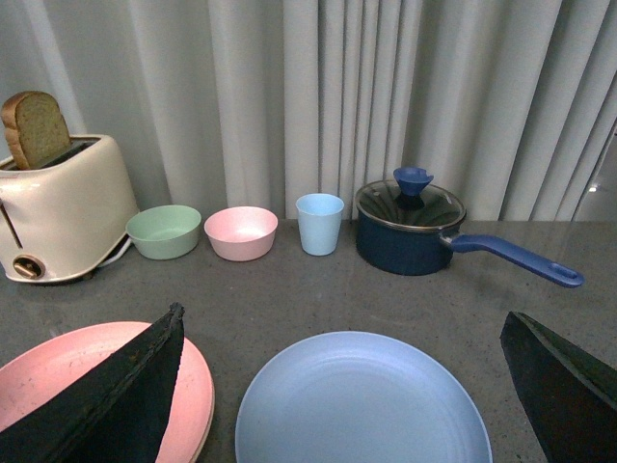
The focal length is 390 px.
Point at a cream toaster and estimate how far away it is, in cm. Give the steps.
Location: (67, 209)
Edges: (47, 164), (81, 275)
Span in the image = √((81 − 47)² + (275 − 164)²) = 116 px
Physical span ≈ 15.6 cm
Depth = focal length × physical span / span in the image = 390 × 15.6 / 116 = 52.4 cm
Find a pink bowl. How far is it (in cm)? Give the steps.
Location: (241, 231)
Edges: (206, 233), (274, 233)
Span in the image = 274 − 206 = 68 px
Physical span ≈ 11.1 cm
Depth = focal length × physical span / span in the image = 390 × 11.1 / 68 = 63.7 cm
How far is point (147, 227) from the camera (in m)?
0.645
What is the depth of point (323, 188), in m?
0.691
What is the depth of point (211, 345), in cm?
45.2
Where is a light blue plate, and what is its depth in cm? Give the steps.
Location: (345, 395)
Edges: (244, 397), (469, 397)
Span in the image = 469 − 244 = 225 px
Physical span ≈ 21.5 cm
Depth = focal length × physical span / span in the image = 390 × 21.5 / 225 = 37.3 cm
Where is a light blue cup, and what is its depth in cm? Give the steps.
Location: (318, 241)
Edges: (320, 193), (320, 255)
Span in the image = 255 − 193 = 62 px
Physical span ≈ 10.3 cm
Depth = focal length × physical span / span in the image = 390 × 10.3 / 62 = 64.8 cm
